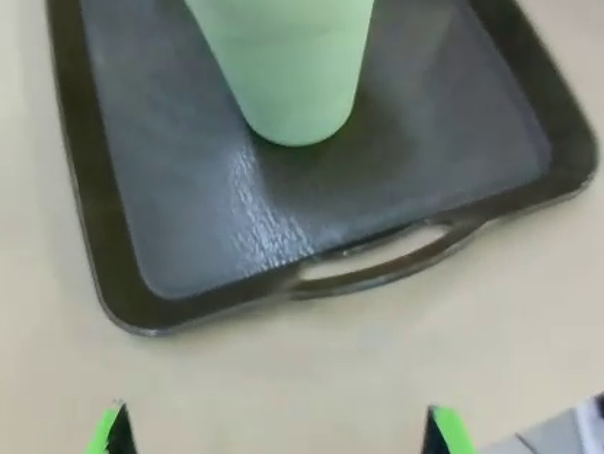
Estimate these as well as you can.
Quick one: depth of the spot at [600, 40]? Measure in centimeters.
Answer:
31.4
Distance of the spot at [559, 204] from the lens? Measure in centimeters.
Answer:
28.4
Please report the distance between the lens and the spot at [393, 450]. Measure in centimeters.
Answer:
25.3
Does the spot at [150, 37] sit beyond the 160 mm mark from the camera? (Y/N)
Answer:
Y.
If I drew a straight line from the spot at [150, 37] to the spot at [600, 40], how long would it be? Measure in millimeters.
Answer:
308
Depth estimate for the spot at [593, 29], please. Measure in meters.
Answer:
0.316
